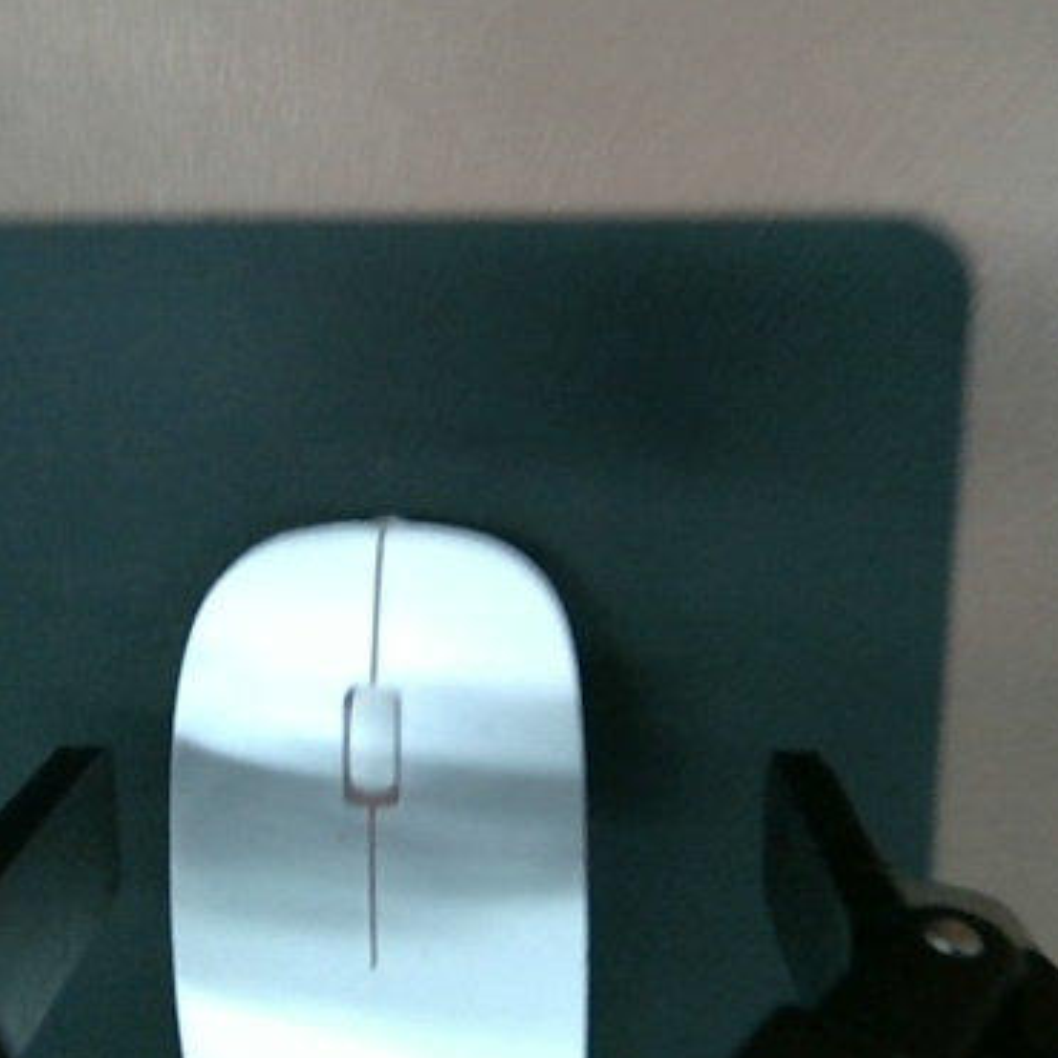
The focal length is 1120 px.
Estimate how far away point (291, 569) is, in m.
0.149
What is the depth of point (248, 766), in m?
0.146
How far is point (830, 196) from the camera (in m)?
0.155
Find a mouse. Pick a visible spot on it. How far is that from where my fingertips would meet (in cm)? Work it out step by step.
Where the fingertips would meet: at (441, 816), depth ~ 16.4 cm
Mouse: at (377, 721), depth ~ 14.4 cm
Forward = object depth - fingertip depth = 14.4 - 16.4 = -2.0 cm
Right of the fingertips ~ -0.7 cm
Down from the fingertips ~ -2.0 cm
Straight-line distance = sqrt(forward**2 + right**2 + down**2) = sqrt((-2.0)**2 + (-0.7)**2 + (-2.0)**2) = 2.9 cm
